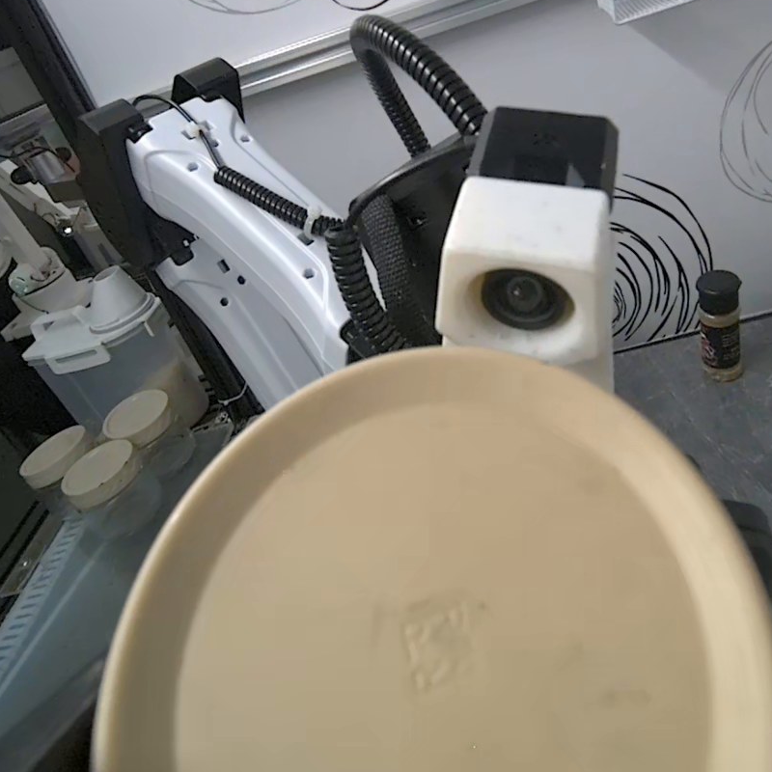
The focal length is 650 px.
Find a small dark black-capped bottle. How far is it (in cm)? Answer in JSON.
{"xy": [719, 288], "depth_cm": 62.7}
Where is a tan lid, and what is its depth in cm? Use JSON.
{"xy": [43, 468], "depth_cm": 75.6}
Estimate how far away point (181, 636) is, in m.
0.074
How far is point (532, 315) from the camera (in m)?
0.131
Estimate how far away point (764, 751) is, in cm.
6.2
